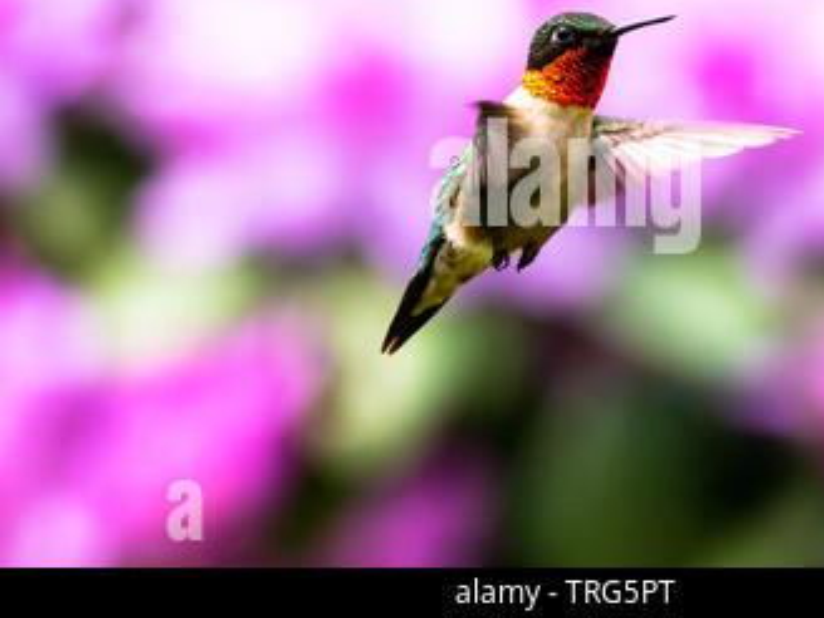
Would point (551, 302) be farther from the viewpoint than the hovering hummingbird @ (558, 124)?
Yep
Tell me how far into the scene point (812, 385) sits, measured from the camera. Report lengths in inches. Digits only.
20.8
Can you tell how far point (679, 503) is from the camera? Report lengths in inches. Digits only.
20.4
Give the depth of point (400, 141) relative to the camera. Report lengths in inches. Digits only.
20.4
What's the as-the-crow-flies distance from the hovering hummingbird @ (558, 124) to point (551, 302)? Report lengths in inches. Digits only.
5.5
